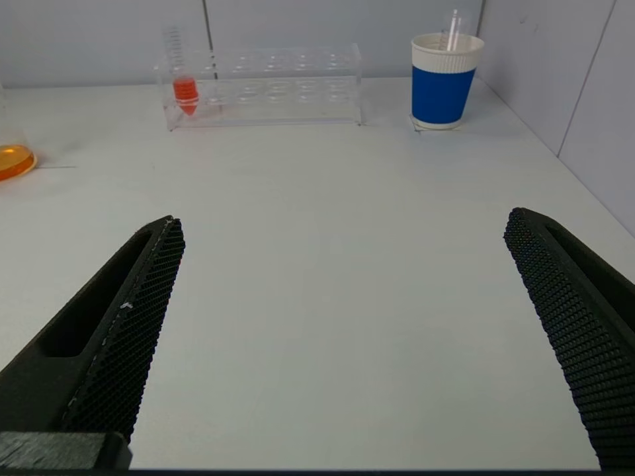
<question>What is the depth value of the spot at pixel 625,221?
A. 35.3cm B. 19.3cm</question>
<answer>A. 35.3cm</answer>
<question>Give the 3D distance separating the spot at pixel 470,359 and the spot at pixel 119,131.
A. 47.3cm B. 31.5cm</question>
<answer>A. 47.3cm</answer>
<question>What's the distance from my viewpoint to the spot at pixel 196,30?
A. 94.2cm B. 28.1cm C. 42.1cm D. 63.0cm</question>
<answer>D. 63.0cm</answer>
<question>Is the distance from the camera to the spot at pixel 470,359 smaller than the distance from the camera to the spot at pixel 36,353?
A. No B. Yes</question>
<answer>A. No</answer>
